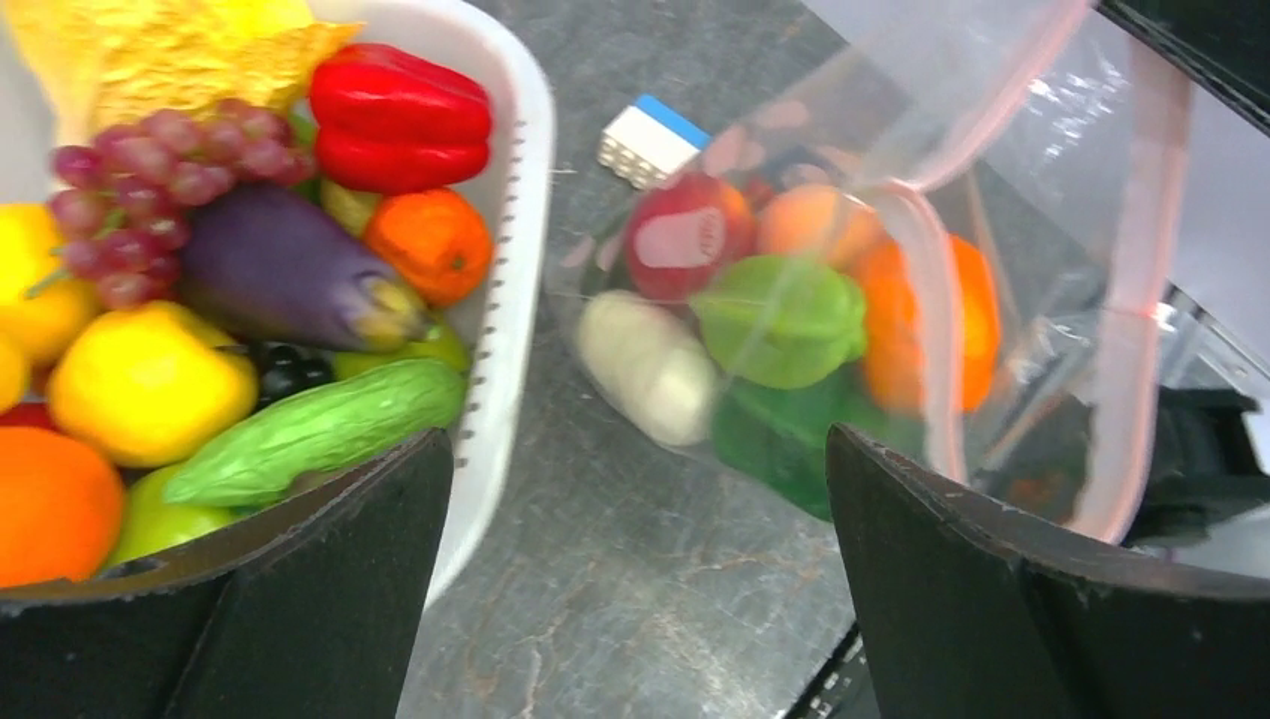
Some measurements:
Can you confirm whether the red pepper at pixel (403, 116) is wider than 20 cm? (Y/N) Answer: N
To bring the purple eggplant over to the red pepper, does the robot need to move it down or up in the image? Answer: up
So if the red pepper at pixel (403, 116) were to go to where the orange toy fruit at pixel (59, 480) is, what's that move in the camera's left/right, up/down and forward/back? Roughly is fine. Answer: left by 11 cm, down by 17 cm, back by 7 cm
The orange toy fruit at pixel (59, 480) is the destination. Which way should the purple eggplant be pushed: left or right? Answer: left
